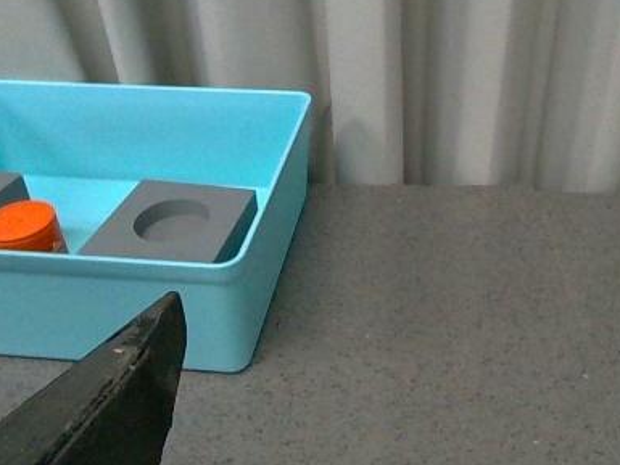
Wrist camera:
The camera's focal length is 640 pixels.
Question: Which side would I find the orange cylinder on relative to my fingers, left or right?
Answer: left

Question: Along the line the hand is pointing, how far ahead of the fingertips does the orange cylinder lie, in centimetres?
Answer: ~27.4 centimeters

